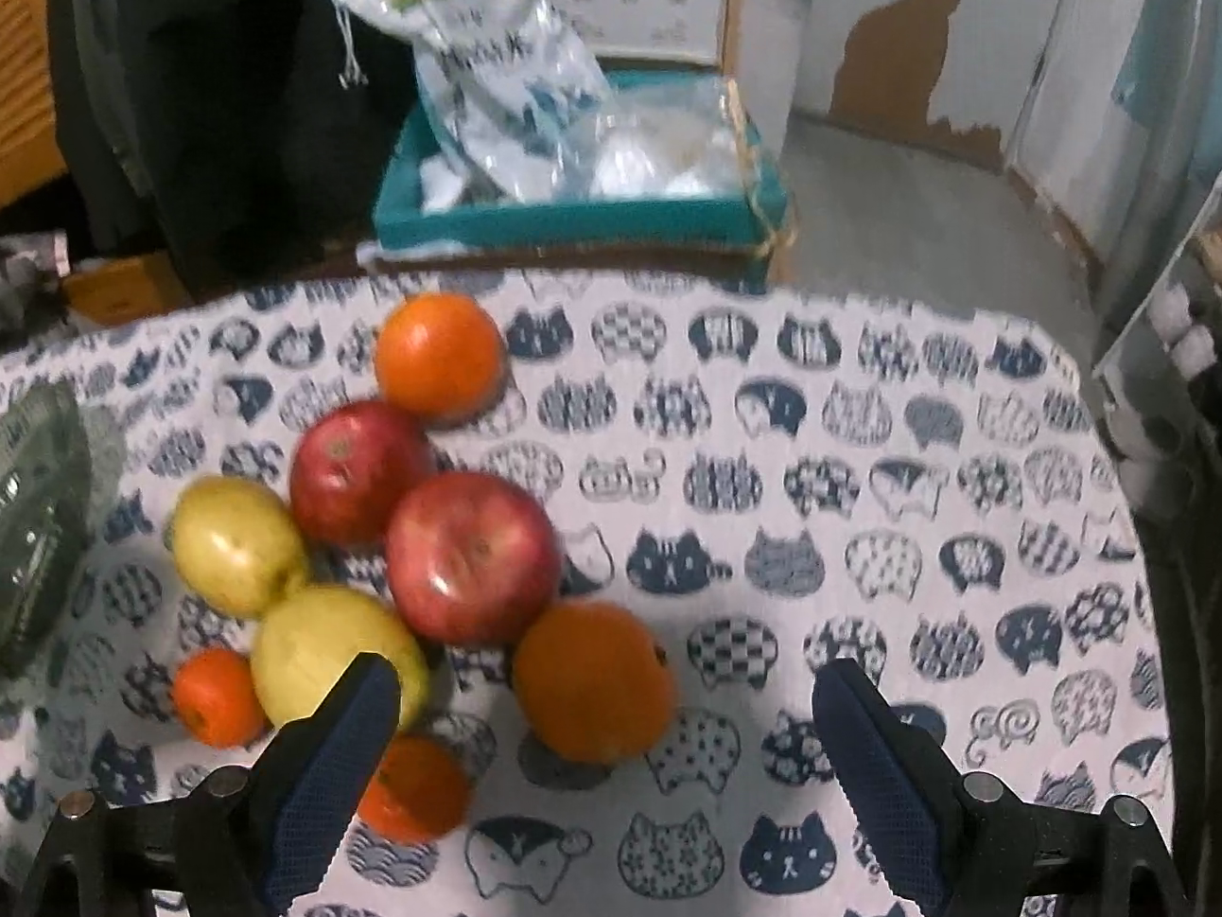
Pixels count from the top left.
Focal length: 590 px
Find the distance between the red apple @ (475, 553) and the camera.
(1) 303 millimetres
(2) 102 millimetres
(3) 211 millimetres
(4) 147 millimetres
(3) 211 millimetres
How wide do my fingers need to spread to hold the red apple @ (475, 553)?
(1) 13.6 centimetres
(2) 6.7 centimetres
(2) 6.7 centimetres
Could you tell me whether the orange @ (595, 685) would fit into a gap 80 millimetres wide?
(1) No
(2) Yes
(2) Yes
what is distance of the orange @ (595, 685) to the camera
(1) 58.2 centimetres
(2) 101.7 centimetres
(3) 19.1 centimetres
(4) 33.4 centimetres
(3) 19.1 centimetres
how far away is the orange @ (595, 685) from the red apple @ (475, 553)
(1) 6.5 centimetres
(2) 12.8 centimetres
(1) 6.5 centimetres
